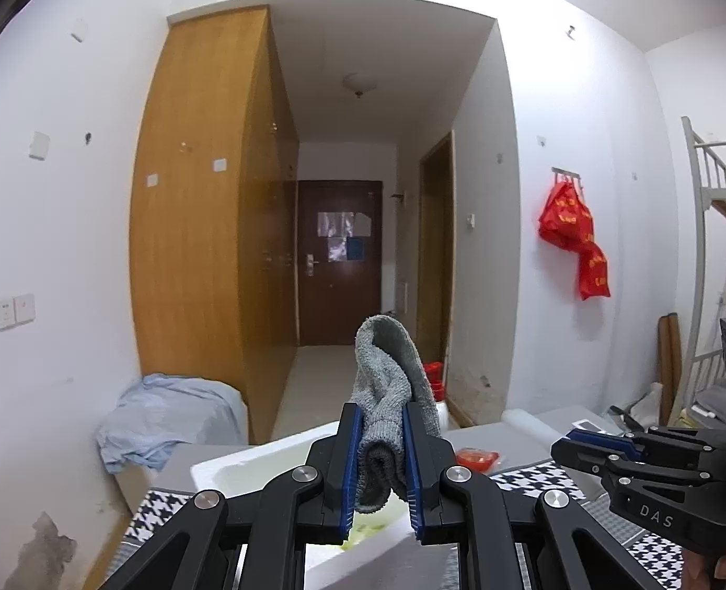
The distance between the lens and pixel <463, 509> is 0.2 ft.
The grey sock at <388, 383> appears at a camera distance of 0.4 ft.
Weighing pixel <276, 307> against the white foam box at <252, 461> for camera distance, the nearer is the white foam box at <252, 461>.
